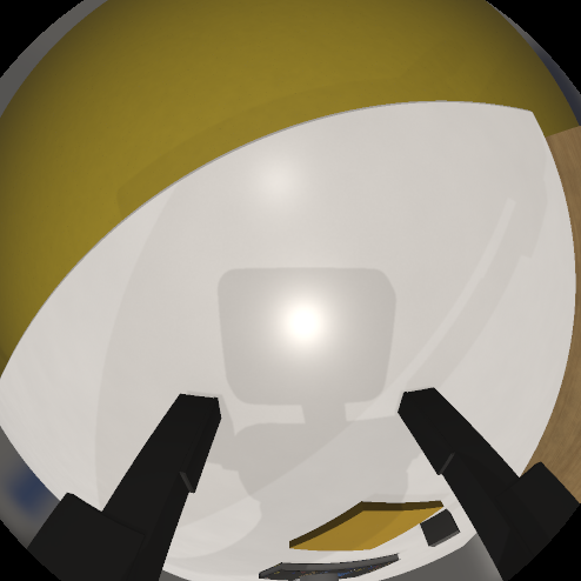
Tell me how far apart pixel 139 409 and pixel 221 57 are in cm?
128.6

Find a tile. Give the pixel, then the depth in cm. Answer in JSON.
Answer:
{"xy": [366, 526], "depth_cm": 8.3}

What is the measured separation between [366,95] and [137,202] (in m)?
1.042

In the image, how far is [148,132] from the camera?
66.4 cm

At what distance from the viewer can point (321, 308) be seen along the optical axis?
6.6 centimetres

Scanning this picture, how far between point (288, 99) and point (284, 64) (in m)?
0.238

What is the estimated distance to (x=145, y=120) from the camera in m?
0.652

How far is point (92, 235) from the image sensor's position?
73.4 centimetres

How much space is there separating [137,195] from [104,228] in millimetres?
232

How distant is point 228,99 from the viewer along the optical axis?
650mm

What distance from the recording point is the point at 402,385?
0.071 metres

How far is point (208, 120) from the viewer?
0.667 meters

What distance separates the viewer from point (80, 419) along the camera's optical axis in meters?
0.079

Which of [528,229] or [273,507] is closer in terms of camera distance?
[528,229]

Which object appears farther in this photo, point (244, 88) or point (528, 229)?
point (244, 88)

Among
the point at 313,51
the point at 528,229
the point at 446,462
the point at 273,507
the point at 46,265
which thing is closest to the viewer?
the point at 446,462

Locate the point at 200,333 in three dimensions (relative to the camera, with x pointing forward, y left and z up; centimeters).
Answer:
(6.8, 2.9, -1.4)

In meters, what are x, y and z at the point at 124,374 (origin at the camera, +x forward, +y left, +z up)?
(0.071, 0.070, -0.035)
